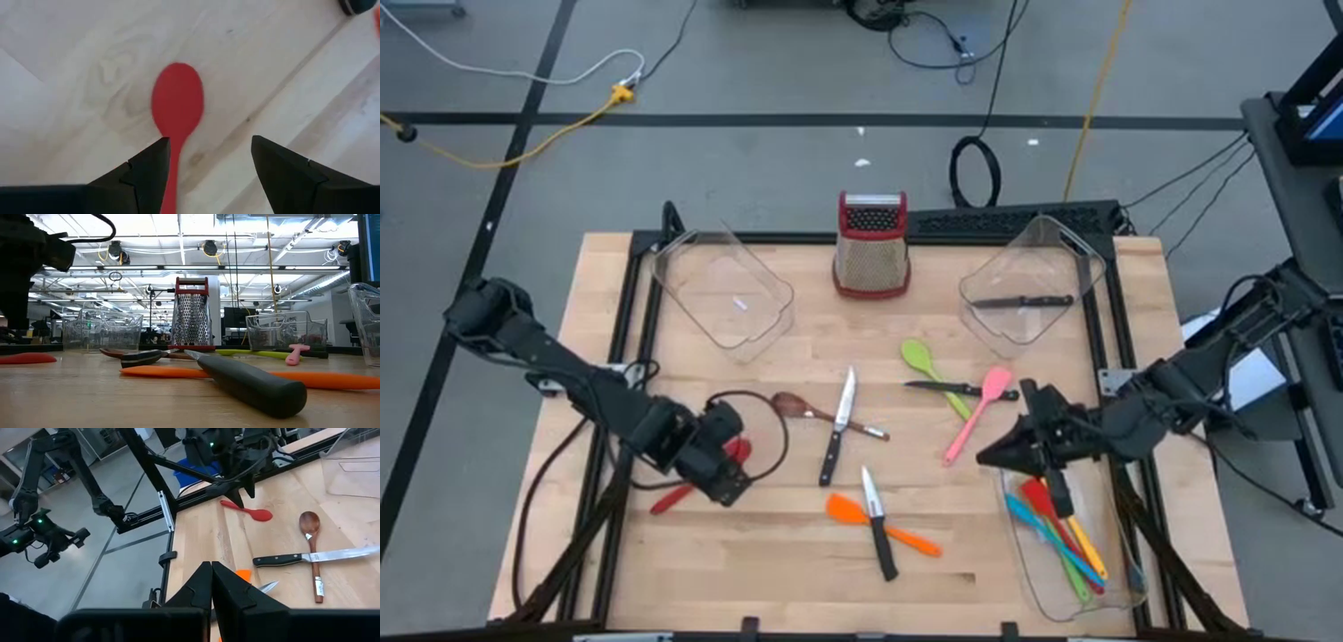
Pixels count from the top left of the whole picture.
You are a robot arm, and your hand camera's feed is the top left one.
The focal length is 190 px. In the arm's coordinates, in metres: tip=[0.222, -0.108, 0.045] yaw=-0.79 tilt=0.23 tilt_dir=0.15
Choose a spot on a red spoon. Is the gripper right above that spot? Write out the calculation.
Red spoon: pixel (177, 107)
Where the gripper would land: (195, 122)
Error right in the image ≈ -0.016 m
Error up in the image ≈ 0.013 m
Image right, in the arm's axes = (cos(yaw), sin(yaw)) = (cos(-0.79), sin(-0.79)) = (0.704, -0.710)
Image up, in the arm's axes = (-sin(yaw), cos(yaw)) = (0.710, 0.704)
Move = error right × image right + error up × image up = -0.016 × (0.704, -0.710) + 0.013 × (0.710, 0.704) = (-0.002, 0.021) m
Target = tip + move = (0.222, -0.108) + (-0.002, 0.021) = (0.220, -0.087) m
Distance to move = √((-0.002)² + 0.021²) = 0.021 m
Lined up (within 0.02 m)? 0.021 ≥ 0.02, so no
